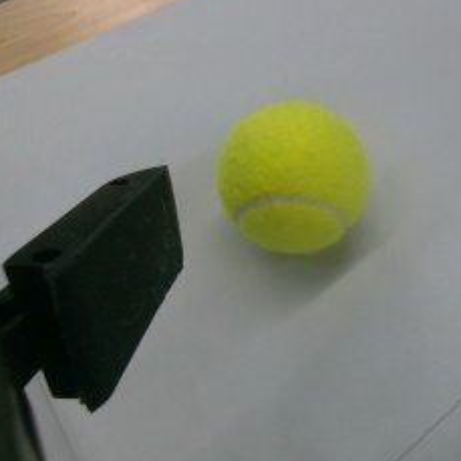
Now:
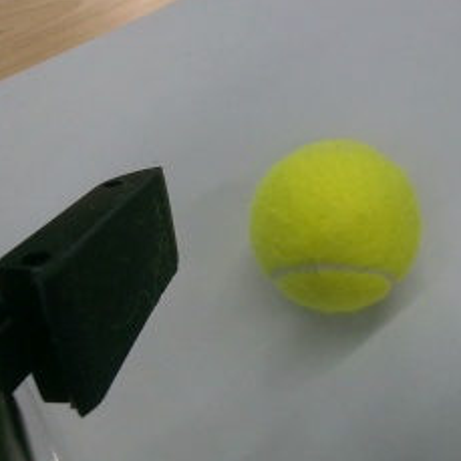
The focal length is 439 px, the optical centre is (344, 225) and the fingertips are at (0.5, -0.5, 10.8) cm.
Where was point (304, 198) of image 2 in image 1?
[260, 141]
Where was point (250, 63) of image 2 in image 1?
[223, 54]
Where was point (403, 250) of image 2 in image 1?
[349, 188]
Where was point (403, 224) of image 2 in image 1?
[348, 165]
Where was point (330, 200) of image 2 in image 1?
[281, 141]
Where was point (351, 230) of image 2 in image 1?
[300, 166]
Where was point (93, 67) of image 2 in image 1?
[86, 62]
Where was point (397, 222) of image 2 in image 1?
[342, 162]
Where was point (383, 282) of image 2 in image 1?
[333, 218]
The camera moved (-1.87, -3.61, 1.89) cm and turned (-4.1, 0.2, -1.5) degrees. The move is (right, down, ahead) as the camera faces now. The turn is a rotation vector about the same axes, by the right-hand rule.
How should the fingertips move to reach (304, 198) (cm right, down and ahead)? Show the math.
Match in image 1: (260, 141)
Lens distortion: small
Without the rotation = (260, 141) rotated by (4.1, -0.2, 1.5) degrees = (260, 106)
Disparity in y = 106 − 198 = -92 px
Pixels from centre = 106 − 225 = -119 px
Depth = (focal length × move down − pixels from centre × move ahead) / disparity = (439 × (-3.61) − (-119) × 1.89) / (-92) = (-1584.79 − (-224.91)) / (-92) = -1359.88 / (-92) = 14.8 cm
Right of the camera = (x − centre x) × depth / focal length = (304 − 344) × 14.8 / 439 = -1.3 cm
Down from the camera = (y − centre y) × depth / focal length = (198 − 225) × 14.8 / 439 = -0.9 cm
From the fingertips = (right, down, depth) − fingertips = (-1.3, -0.9, 14.8) − (0.5, -0.5, 10.8) = (-1.8, -0.4, 4.0) cm
Between the fingers? no
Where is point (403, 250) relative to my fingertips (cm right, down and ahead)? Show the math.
Match in image 1: (349, 188)
Lens distortion: small
Without the rotation = (349, 188) rotated by (4.1, -0.2, 1.5) degrees = (349, 156)
Disparity in y = 156 − 250 = -94 px
Pixels from centre = 156 − 225 = -69 px
Depth = (focal length × move down − pixels from centre × move ahead) / disparity = (439 × (-3.61) − (-69) × 1.89) / (-94) = (-1584.79 − (-130.41)) / (-94) = -1454.38 / (-94) = 15.5 cm
Right of the camera = (x − centre x) × depth / focal length = (403 − 344) × 15.5 / 439 = 2.1 cm
Down from the camera = (y − centre y) × depth / focal length = (250 − 225) × 15.5 / 439 = 0.9 cm
From the fingertips = (right, down, depth) − fingertips = (2.1, 0.9, 15.5) − (0.5, -0.5, 10.8) = (1.6, 1.4, 4.7) cm
Between the fingers? no
